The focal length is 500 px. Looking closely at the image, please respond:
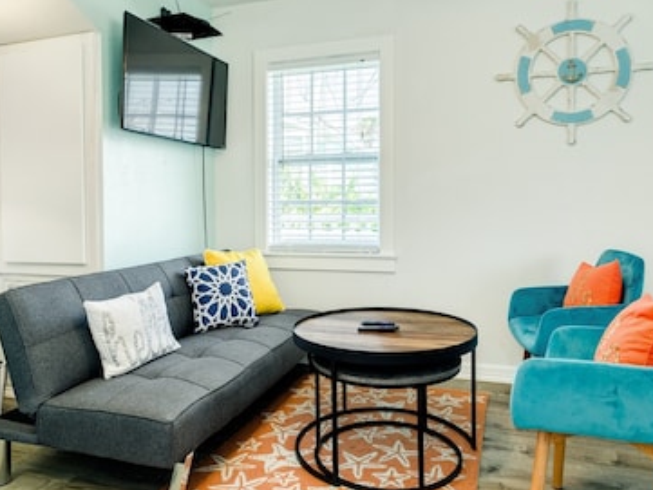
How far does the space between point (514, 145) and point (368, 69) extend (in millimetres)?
1125

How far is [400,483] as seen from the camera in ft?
6.78

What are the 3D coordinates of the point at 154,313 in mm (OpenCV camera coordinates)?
(-827, 323, 2460)

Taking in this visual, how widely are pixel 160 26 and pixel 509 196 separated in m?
2.46

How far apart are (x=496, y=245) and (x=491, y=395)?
91cm

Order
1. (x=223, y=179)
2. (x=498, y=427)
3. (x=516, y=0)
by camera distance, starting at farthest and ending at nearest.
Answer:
(x=223, y=179) → (x=516, y=0) → (x=498, y=427)

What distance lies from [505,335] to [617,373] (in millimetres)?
1731

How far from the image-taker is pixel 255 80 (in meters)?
3.70

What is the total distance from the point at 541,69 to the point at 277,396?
2.55 metres

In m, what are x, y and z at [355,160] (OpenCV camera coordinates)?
(0.21, -0.61, 3.55)

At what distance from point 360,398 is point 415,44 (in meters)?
2.29

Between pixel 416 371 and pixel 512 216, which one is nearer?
pixel 416 371

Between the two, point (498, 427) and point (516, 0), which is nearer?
point (498, 427)

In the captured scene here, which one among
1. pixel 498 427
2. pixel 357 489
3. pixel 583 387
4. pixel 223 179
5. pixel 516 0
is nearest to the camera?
pixel 583 387

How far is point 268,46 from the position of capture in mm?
3657

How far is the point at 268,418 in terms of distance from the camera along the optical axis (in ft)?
8.89

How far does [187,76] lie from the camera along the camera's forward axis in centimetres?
324

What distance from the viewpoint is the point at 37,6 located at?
8.59ft

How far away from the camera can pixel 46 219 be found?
2.93m

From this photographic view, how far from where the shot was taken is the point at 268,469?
2.19 meters

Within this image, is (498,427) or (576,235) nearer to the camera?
(498,427)

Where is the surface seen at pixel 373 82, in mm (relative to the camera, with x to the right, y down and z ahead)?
(329, -1144, 3451)

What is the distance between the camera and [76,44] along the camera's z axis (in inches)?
110
